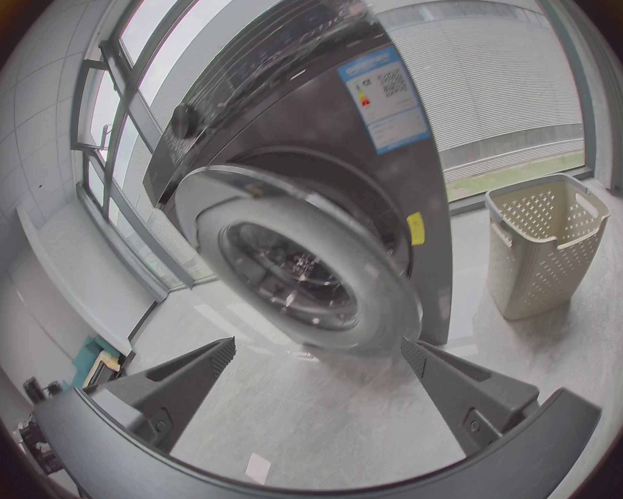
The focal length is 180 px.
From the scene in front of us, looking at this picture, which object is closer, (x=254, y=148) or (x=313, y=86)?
(x=313, y=86)

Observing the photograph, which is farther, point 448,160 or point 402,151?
point 448,160

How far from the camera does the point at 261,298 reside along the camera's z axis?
48.7 cm

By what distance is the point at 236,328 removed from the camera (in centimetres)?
106.6

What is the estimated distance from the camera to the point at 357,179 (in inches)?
8.64

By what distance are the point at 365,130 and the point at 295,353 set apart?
0.814m

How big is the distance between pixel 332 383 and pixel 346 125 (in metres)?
0.718

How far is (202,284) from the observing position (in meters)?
2.163

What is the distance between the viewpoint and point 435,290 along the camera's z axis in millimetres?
300

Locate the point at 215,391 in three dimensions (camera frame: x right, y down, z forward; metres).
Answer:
(-0.512, 0.752, 0.714)

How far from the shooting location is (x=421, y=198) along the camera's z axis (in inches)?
8.13

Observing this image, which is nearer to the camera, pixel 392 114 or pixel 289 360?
pixel 392 114

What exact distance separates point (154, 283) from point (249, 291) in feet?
12.202

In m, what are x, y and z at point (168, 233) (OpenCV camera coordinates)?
(-1.698, -0.193, 1.766)

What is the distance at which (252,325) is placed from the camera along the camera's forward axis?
101.9 cm

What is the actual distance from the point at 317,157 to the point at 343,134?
0.045 m

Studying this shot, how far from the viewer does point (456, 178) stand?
0.759 m

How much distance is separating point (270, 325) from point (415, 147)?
1.001 metres

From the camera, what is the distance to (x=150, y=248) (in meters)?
1.915

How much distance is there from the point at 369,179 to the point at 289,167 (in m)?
0.109

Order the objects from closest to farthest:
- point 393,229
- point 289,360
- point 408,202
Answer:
point 408,202 → point 393,229 → point 289,360

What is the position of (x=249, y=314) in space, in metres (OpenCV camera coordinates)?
(-0.418, 0.437, 1.115)

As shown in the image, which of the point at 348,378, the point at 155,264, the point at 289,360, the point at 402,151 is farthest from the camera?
the point at 155,264
